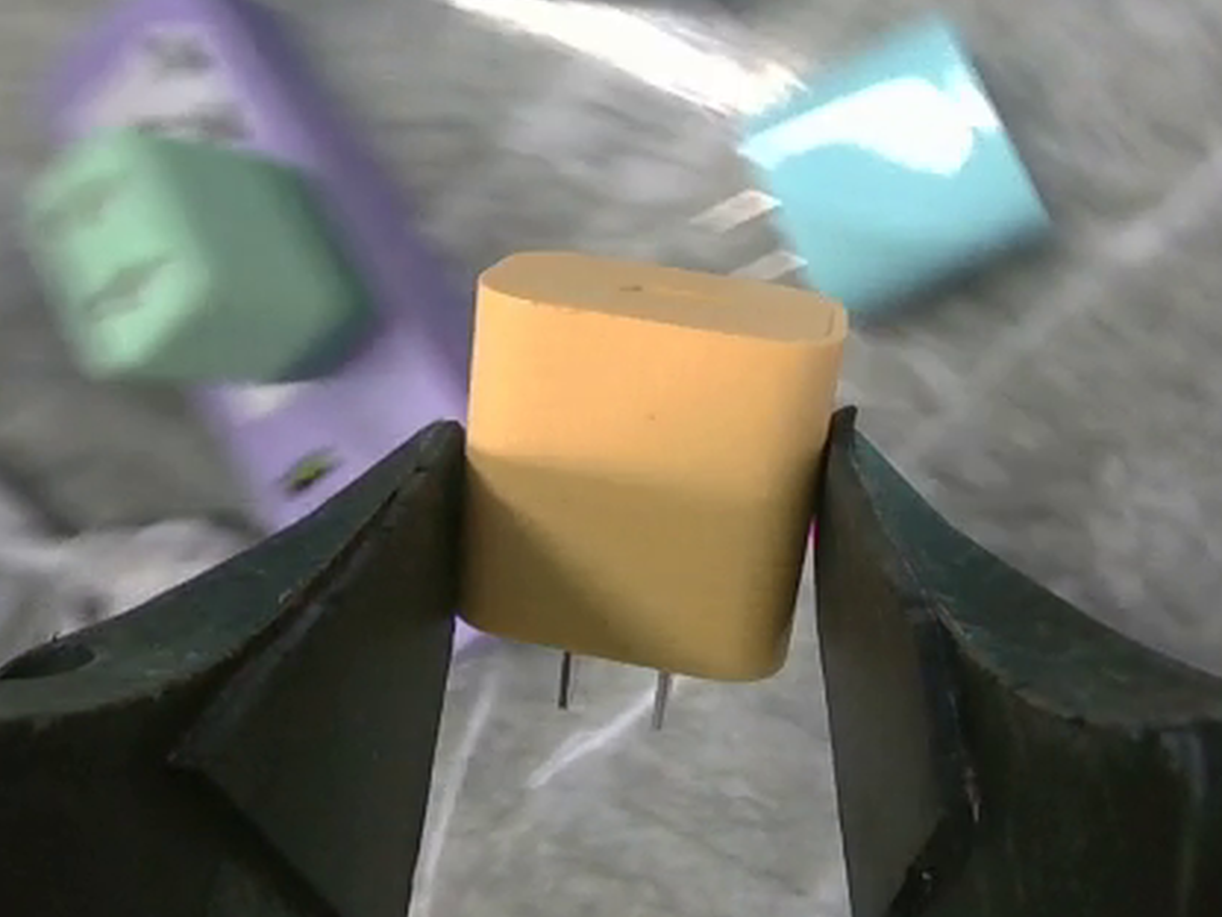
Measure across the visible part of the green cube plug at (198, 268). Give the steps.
True span: about 4.1 cm
Edge pixels: (198, 145), (198, 383)
Apparent span = 383 - 145 = 238 px
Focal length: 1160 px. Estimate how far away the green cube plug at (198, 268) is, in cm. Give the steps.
Distance from the camera = focal length * true span / apparent span = 1160 * 4.1 / 238 = 20.0 cm
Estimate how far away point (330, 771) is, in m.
0.091
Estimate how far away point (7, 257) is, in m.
0.297
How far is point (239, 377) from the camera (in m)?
0.203
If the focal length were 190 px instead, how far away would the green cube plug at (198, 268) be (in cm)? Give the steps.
Distance from the camera = focal length * true span / apparent span = 190 * 4.1 / 238 = 3.3 cm
